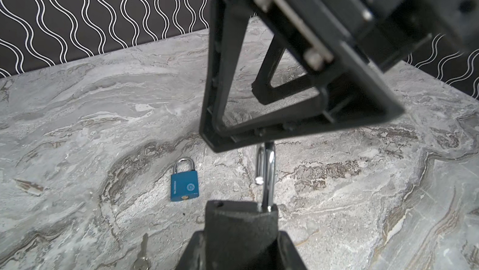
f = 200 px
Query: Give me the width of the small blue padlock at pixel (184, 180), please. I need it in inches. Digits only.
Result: 1.5
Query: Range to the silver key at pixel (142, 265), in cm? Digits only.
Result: 23.2
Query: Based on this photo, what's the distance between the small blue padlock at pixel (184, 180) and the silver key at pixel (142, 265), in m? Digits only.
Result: 0.100
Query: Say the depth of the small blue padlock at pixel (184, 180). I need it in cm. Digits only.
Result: 28.5
